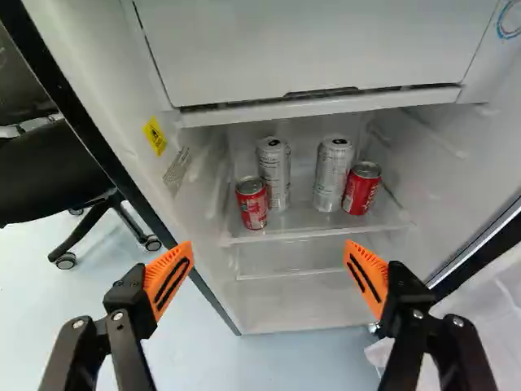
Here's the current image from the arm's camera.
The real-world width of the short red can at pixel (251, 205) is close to 5.6 cm.
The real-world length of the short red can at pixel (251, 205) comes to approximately 10.9 cm.
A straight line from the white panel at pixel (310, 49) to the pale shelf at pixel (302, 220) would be 30.7 cm long.
